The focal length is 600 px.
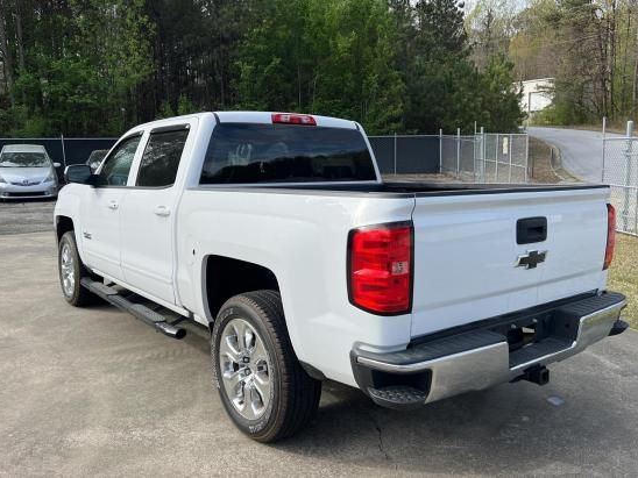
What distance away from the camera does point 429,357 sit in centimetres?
280

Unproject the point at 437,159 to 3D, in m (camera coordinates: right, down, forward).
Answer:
(5.74, -3.85, 29.37)

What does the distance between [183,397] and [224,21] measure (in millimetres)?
27145

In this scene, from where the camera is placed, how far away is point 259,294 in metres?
3.51

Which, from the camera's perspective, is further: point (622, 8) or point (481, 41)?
point (481, 41)

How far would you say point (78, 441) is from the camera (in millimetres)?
3574

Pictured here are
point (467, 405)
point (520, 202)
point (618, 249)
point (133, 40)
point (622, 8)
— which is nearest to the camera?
point (520, 202)

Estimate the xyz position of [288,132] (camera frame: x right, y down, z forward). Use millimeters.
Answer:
(-243, -842, 4744)

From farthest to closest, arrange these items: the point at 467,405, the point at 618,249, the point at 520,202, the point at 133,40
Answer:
the point at 133,40 > the point at 618,249 > the point at 467,405 > the point at 520,202

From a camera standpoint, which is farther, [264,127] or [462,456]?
[264,127]

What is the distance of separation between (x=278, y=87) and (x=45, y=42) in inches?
449

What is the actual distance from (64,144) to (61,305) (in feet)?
62.2

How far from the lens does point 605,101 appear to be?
5444cm

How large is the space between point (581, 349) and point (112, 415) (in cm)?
295

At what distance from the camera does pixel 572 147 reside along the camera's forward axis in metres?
32.7

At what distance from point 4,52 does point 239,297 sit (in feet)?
95.6

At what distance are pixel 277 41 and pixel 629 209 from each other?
22304mm

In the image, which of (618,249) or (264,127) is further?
(618,249)

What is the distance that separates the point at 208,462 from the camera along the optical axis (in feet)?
11.0

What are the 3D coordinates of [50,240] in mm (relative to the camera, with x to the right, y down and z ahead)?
(-5120, 22, 11467)

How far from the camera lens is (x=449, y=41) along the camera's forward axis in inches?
1661

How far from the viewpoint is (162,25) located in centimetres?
2963

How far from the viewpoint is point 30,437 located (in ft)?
11.9
